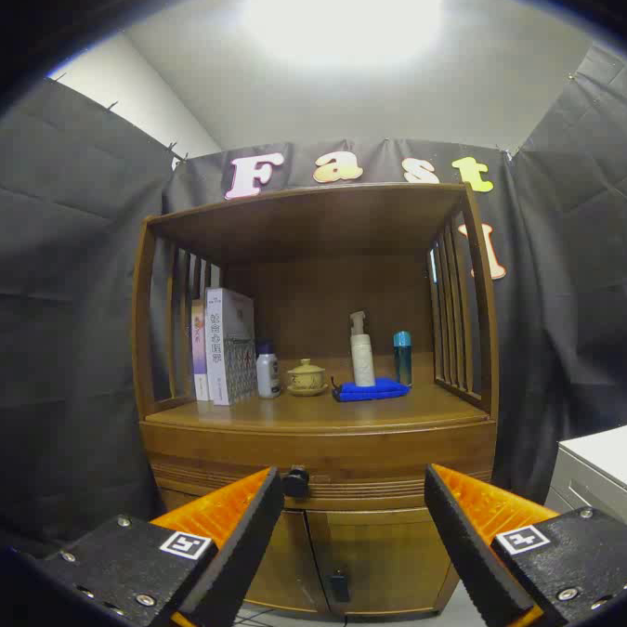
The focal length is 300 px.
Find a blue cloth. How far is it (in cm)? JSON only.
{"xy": [387, 388], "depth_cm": 55.5}
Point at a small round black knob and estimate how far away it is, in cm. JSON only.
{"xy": [296, 476], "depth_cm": 33.3}
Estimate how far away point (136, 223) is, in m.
0.95
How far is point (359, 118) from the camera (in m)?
1.34
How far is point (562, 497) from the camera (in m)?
0.39
